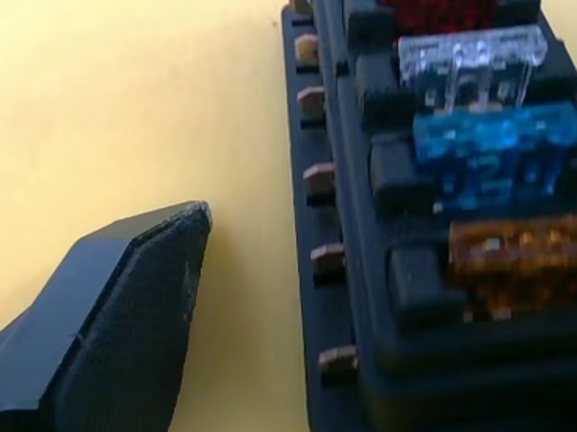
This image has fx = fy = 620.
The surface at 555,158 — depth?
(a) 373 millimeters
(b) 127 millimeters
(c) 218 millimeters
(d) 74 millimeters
d
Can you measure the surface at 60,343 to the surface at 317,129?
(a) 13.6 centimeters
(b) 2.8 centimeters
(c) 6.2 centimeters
c
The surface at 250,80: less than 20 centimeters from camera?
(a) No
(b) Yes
b
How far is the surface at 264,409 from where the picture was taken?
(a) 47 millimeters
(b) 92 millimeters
b
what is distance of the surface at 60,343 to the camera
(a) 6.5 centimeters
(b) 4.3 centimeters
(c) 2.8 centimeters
a
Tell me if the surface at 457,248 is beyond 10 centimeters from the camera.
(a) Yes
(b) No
b
